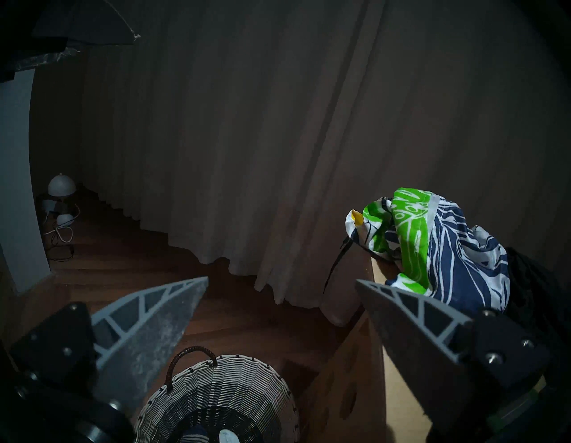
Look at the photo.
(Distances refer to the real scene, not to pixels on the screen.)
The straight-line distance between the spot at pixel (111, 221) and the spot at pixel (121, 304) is 168.5 centimetres.
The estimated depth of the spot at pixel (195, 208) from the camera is 122.0 centimetres.
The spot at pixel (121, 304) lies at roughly 6.8 centimetres from the camera.
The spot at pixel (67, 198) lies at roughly 119.5 centimetres from the camera.
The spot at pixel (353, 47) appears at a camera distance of 73.7 centimetres.
